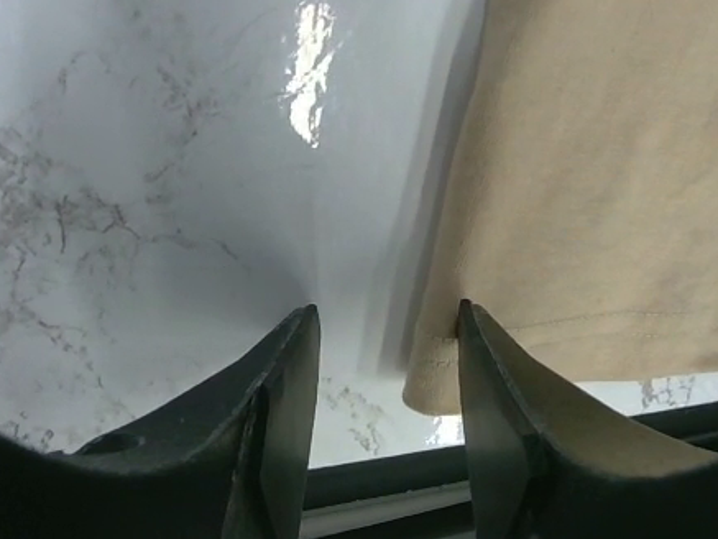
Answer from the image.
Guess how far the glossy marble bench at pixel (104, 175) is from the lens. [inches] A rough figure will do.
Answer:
5
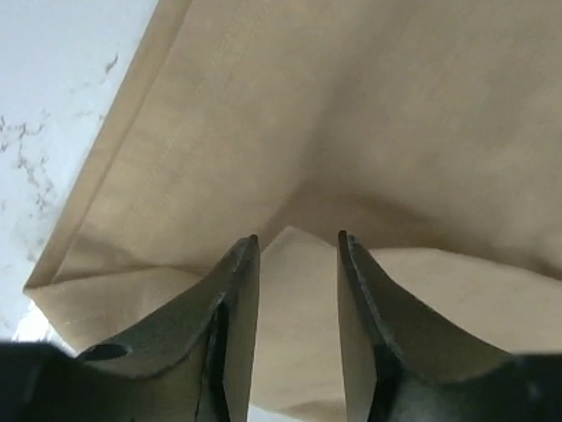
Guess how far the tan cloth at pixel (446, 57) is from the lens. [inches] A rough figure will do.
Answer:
7
